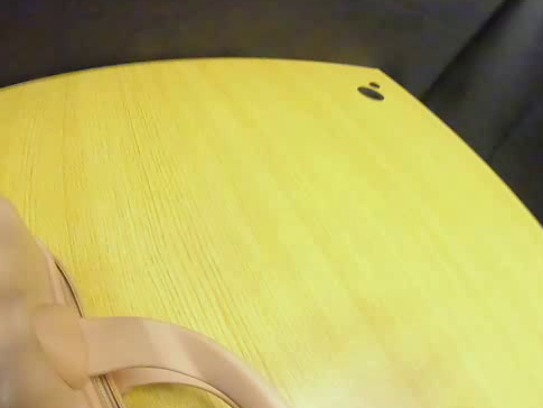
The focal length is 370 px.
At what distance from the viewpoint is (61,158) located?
0.30 metres

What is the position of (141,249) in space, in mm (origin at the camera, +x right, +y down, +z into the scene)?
(-100, 35, 261)

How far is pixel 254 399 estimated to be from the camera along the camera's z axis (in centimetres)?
10.6

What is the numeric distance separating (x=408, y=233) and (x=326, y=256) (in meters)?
0.11

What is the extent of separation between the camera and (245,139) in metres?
0.38

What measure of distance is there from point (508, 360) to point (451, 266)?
0.13 meters

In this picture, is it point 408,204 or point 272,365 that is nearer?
point 272,365

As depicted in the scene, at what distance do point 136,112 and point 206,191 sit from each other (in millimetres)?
148

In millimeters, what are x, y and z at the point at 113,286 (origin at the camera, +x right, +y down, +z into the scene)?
(-115, 61, 234)

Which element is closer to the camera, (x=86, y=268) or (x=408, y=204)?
(x=86, y=268)

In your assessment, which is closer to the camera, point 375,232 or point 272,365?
point 272,365

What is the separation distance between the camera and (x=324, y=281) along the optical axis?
10.88 inches

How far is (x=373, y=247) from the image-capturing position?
319 millimetres

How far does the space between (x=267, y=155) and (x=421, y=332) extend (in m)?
0.24

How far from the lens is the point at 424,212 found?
0.38m

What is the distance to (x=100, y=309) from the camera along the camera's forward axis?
0.22 meters

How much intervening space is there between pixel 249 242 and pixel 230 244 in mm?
16

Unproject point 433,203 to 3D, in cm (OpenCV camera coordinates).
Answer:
(19.3, -0.7, 40.0)

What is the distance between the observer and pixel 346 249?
0.31 metres

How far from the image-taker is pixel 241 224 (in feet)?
0.98
